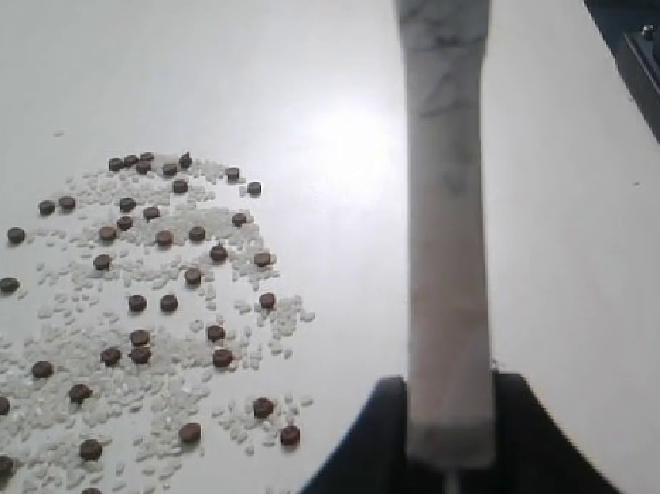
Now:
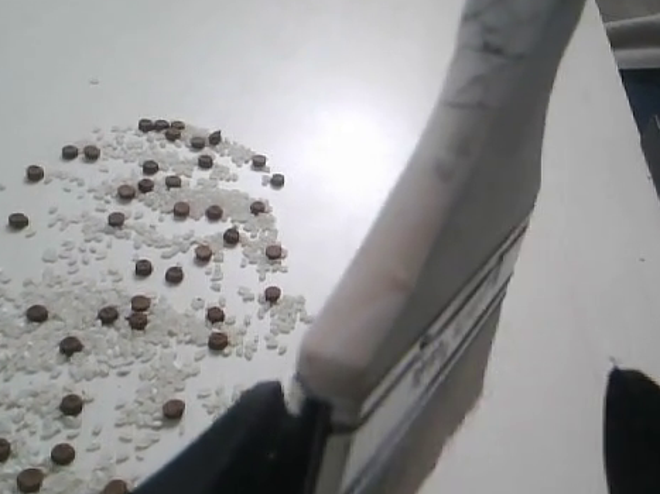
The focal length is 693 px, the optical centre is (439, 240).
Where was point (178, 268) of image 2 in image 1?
[171, 296]
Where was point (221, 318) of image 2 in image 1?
[221, 335]
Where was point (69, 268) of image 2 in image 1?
[66, 319]
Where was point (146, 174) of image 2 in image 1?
[123, 212]
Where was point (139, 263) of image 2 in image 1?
[131, 299]
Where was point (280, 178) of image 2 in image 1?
[257, 186]
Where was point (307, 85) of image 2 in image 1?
[268, 88]
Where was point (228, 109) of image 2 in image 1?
[193, 130]
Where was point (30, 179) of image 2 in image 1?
[12, 242]
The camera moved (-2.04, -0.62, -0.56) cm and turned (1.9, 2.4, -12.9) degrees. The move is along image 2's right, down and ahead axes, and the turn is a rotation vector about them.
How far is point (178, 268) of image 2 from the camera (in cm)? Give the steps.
Same point in image 1: (171, 296)
Lens distortion: small
Corrected for the turn = (171, 296) rotated by (-1.9, -2.4, 12.9) degrees = (128, 254)
Disparity in x = 128 - 178 = -50 px
Pixels from centre = 128 - 439 = -311 px
Depth = (focal length × move right - pixels from centre × move ahead) / disparity = (693 × (-2.04) - (-311) × (-0.56)) / (-50) = (-1413.72 - 174.16) / (-50) = -1587.88 / (-50) = 31.8 cm
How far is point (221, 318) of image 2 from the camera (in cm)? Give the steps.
Same point in image 1: (221, 335)
Lens distortion: small
Corrected for the turn = (221, 335) rotated by (-1.9, -2.4, 12.9) degrees = (169, 304)
Disparity in x = 169 - 221 = -52 px
Pixels from centre = 169 - 439 = -270 px
Depth = (focal length × move right - pixels from centre × move ahead) / disparity = (693 × (-2.04) - (-270) × (-0.56)) / (-52) = (-1413.72 - 151.2) / (-52) = -1564.92 / (-52) = 30.1 cm
